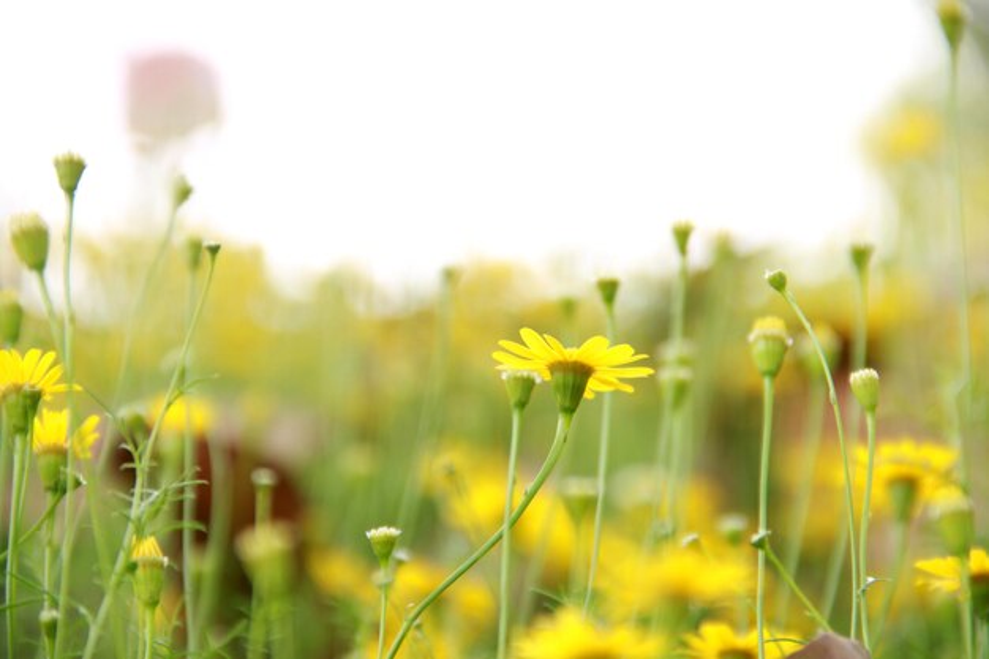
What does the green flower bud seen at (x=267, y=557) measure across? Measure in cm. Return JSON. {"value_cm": 1.1}
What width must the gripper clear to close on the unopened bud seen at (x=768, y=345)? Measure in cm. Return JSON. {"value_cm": 0.7}
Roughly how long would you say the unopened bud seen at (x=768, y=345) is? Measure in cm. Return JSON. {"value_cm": 1.1}
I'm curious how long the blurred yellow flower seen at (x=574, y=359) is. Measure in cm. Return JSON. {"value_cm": 2.7}
